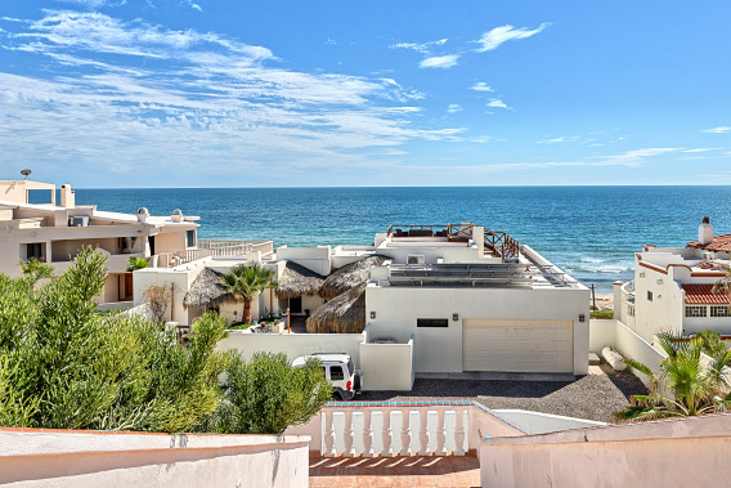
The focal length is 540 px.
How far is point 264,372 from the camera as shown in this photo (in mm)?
10314

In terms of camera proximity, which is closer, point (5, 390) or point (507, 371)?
point (5, 390)

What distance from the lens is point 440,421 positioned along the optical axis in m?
12.1

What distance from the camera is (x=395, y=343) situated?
58.3 ft

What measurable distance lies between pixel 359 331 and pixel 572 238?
215 ft

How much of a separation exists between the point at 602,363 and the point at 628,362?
27.0 ft

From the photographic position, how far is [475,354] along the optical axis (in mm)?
18220

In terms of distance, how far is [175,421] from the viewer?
18.1 feet

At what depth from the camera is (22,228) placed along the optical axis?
26.6 m

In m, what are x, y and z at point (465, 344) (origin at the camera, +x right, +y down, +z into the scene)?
(3.37, 3.30, 18.22)

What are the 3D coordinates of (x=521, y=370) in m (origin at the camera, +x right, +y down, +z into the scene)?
(5.21, 4.13, 18.03)

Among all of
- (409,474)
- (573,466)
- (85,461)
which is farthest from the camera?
(409,474)

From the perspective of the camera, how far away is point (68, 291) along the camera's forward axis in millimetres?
4728

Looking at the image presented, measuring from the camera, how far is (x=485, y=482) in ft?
32.9

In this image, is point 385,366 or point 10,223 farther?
point 10,223

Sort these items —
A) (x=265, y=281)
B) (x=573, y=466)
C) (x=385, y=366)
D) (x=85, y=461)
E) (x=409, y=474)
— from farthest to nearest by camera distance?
1. (x=265, y=281)
2. (x=385, y=366)
3. (x=409, y=474)
4. (x=573, y=466)
5. (x=85, y=461)

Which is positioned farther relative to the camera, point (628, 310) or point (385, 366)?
point (628, 310)

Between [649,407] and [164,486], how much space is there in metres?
8.52

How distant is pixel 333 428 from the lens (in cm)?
1237

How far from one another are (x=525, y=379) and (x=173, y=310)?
13.9 m

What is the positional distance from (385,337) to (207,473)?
1315 cm

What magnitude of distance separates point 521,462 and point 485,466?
2.90 meters

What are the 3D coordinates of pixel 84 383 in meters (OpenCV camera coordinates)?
(-2.12, 1.04, 4.39)
